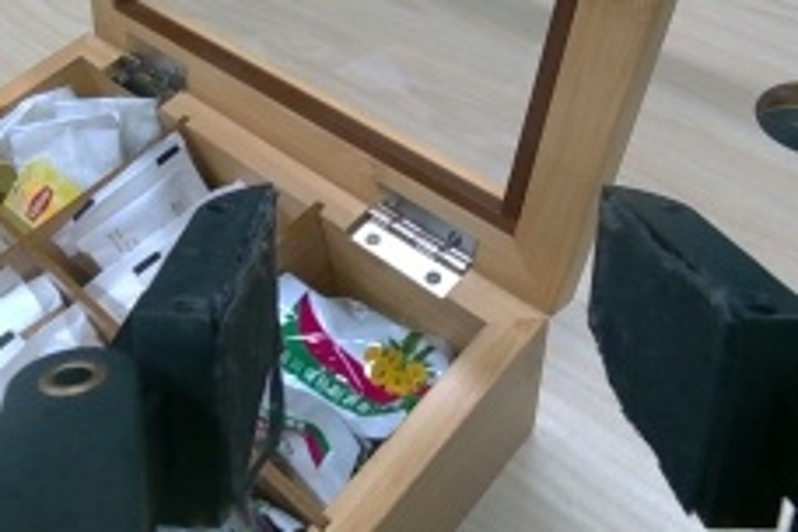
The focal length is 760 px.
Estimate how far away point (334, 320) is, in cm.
23.1
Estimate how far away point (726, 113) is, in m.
0.356
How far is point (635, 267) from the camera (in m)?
0.081
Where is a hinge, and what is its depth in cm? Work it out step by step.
Location: (400, 232)
Endpoints: (371, 211), (465, 273)
Apparent size = √((465 - 371)² + (273 - 211)²) = 113 px
Real size ≈ 3.6 cm
Depth = focal length × real size / apparent size = 760 × 3.6 / 113 = 24.2 cm
